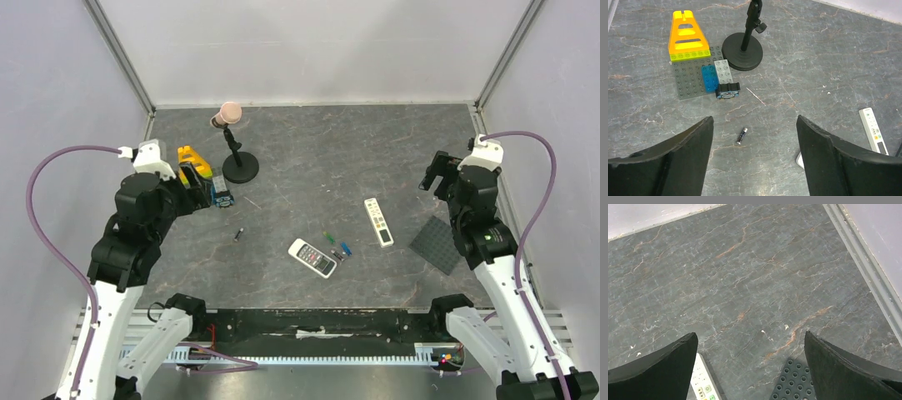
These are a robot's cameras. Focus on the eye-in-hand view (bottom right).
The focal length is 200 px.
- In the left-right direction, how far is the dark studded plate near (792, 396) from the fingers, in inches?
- right: 3in
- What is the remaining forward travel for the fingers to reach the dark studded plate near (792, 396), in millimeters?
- ~25mm
